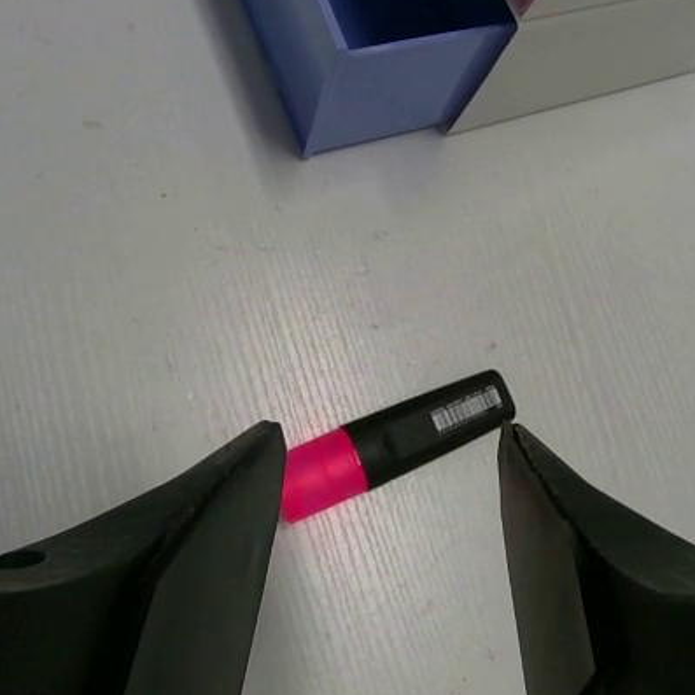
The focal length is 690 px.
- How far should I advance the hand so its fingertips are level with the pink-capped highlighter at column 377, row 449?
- 6.0 centimeters.
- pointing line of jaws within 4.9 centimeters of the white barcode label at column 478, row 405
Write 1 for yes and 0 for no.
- 0
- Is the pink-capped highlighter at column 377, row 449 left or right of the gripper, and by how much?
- Left: 1.0 centimeters.
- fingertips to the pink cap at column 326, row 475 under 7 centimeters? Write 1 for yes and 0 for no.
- 0
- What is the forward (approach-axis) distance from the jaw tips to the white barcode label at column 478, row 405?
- 8.5 centimeters.
